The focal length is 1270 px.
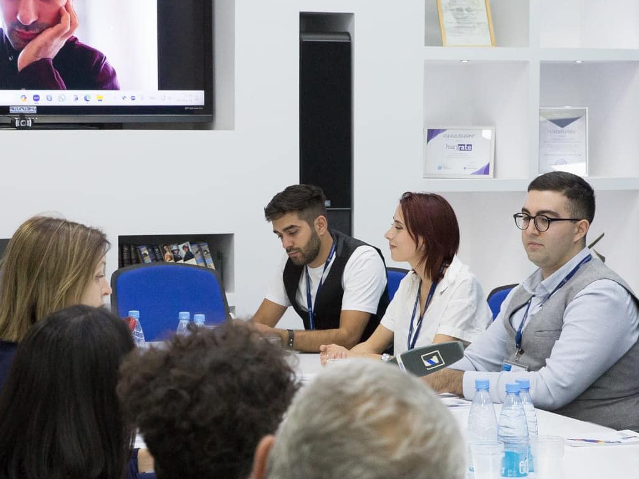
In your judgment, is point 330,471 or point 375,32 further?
point 375,32

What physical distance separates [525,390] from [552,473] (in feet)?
0.74

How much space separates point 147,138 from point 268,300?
3.12 feet

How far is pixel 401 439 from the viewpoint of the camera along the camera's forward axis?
1.19 meters

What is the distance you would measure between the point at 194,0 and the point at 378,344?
2128mm

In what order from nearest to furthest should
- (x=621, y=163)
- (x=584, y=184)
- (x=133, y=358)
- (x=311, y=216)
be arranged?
(x=133, y=358)
(x=584, y=184)
(x=311, y=216)
(x=621, y=163)

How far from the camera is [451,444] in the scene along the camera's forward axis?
1228mm

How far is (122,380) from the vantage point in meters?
1.81

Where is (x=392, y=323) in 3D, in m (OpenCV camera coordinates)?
(0.29, 0.33, 5.07)

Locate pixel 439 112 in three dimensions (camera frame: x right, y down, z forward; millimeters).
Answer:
(650, -687, 6885)

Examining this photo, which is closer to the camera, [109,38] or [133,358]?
[133,358]

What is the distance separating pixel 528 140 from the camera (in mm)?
6439

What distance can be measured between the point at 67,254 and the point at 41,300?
134 mm

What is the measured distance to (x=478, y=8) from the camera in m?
6.64

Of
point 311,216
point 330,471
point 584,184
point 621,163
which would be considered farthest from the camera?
point 621,163

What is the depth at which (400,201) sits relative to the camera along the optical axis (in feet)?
17.1

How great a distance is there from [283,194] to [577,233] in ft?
5.14

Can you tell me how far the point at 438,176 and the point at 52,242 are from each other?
3.66 m

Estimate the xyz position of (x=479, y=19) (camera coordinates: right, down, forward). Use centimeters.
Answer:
(83, -115, 663)

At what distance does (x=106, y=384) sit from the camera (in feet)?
7.15

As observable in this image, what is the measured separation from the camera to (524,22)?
6.49 metres

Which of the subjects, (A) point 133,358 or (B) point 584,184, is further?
(B) point 584,184

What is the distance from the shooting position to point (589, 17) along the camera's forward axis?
7.00m
